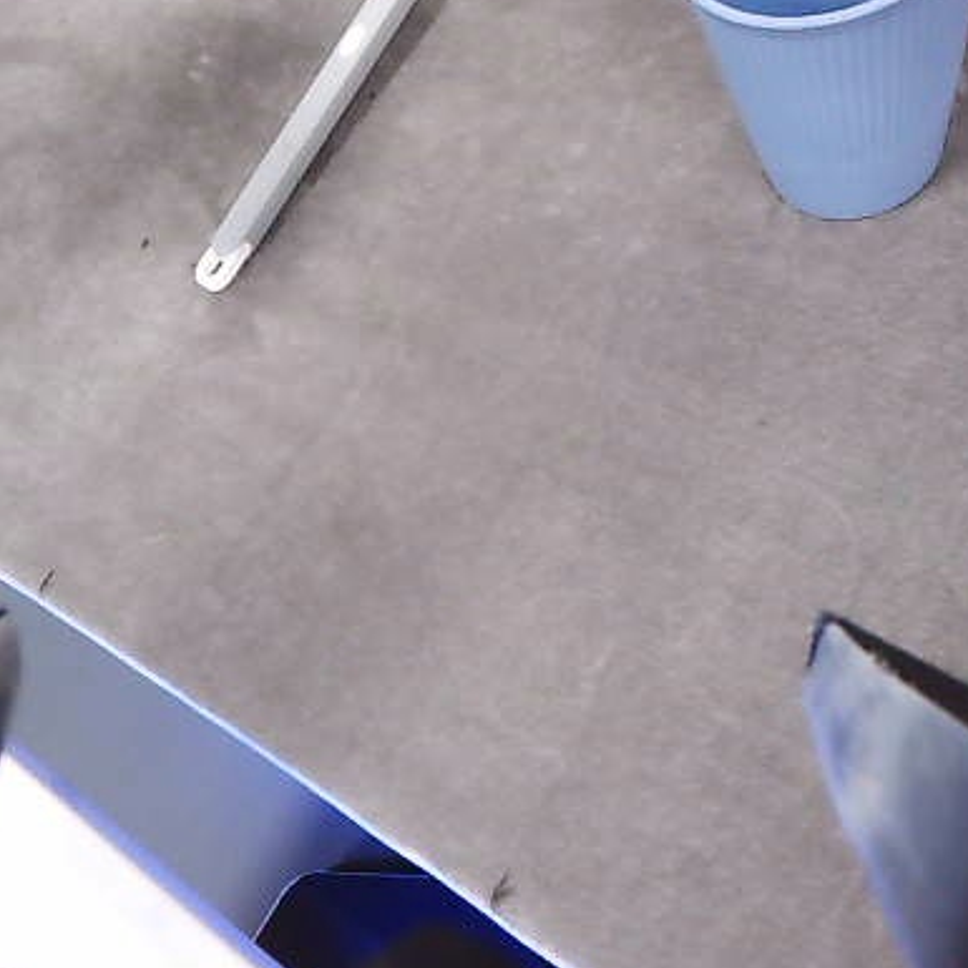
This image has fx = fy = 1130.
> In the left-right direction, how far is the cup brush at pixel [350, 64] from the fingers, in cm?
2.9 centimetres left
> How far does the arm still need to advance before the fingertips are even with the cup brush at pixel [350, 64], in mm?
397 millimetres
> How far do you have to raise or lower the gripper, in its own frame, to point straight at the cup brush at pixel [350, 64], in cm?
3.9 centimetres up
